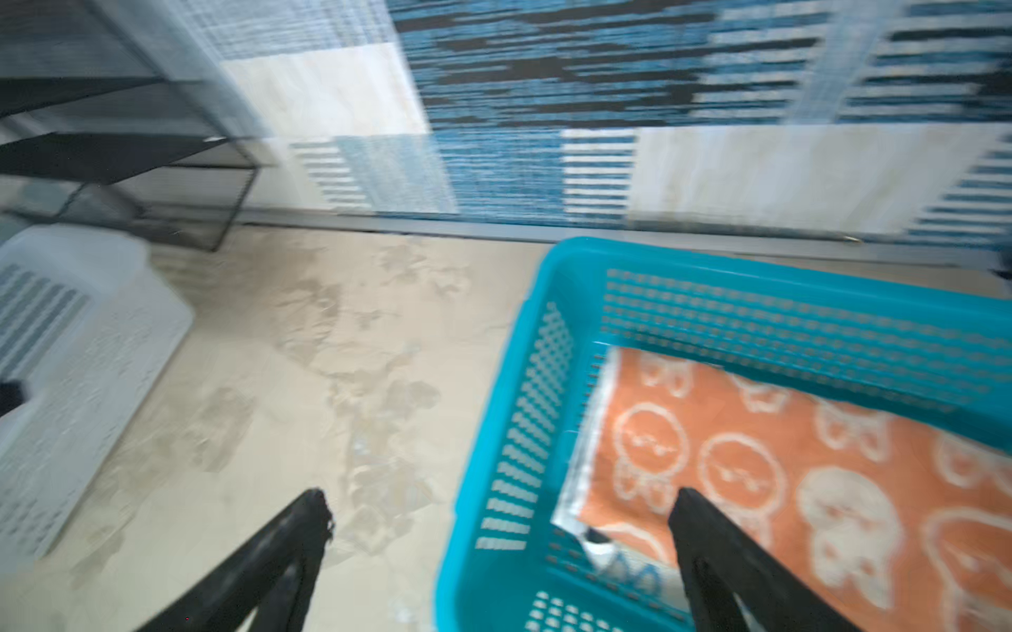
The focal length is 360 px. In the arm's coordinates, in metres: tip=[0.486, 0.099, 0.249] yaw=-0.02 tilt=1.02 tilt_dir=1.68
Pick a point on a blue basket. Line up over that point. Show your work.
Blue basket: pixel (901, 349)
Spot straight below the gripper: (554, 530)
Gap right in the image ~ 0.244 m
Gap up in the image ~ 0.095 m
Image right, in the arm's axes = (cos(yaw), sin(yaw)) = (cos(-0.02), sin(-0.02)) = (1.000, -0.020)
Image up, in the arm's axes = (-sin(yaw), cos(yaw)) = (0.020, 1.000)
Move = gap right * image right + gap up * image up = 0.244 * (1.000, -0.020) + 0.095 * (0.020, 1.000) = (0.246, 0.090) m
New position = tip + move = (0.486, 0.099) + (0.246, 0.090) = (0.732, 0.189) m
Length of the move = sqrt(0.246**2 + 0.090**2) = 0.262 m
Lined up already (within 0.02 m)? 0.262 >= 0.02, so no
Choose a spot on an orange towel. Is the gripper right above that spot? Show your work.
Orange towel: pixel (873, 499)
Spot straight below the gripper: (554, 530)
Gap right in the image ~ 0.202 m
Gap up in the image ~ 0.013 m
Image right, in the arm's axes = (cos(yaw), sin(yaw)) = (cos(-0.02), sin(-0.02)) = (1.000, -0.020)
Image up, in the arm's axes = (-sin(yaw), cos(yaw)) = (0.020, 1.000)
Move = gap right * image right + gap up * image up = 0.202 * (1.000, -0.020) + 0.013 * (0.020, 1.000) = (0.202, 0.009) m
New position = tip + move = (0.486, 0.099) + (0.202, 0.009) = (0.688, 0.108) m
Length of the move = sqrt(0.202**2 + 0.009**2) = 0.202 m
Lined up (within 0.02 m)? 0.202 >= 0.02, so no
